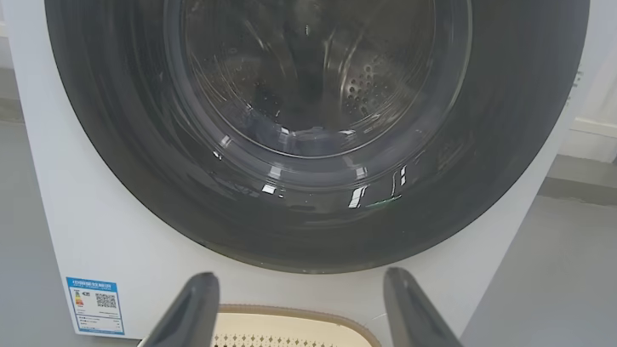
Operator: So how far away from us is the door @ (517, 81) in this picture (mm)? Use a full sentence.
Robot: The depth of the door @ (517, 81) is 377 mm.
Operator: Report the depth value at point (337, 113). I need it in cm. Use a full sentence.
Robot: Point (337, 113) appears at a camera distance of 46.4 cm.
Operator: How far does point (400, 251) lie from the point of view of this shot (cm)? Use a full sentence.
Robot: In this image, the depth of point (400, 251) is roughly 45.2 cm.
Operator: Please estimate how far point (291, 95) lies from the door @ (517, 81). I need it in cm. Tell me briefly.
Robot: Straight-line distance, point (291, 95) to the door @ (517, 81): 22.1 cm.
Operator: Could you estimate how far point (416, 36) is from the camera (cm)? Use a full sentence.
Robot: Measured from the camera, point (416, 36) is 41.2 cm away.
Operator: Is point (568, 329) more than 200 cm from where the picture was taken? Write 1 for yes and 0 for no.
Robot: 0
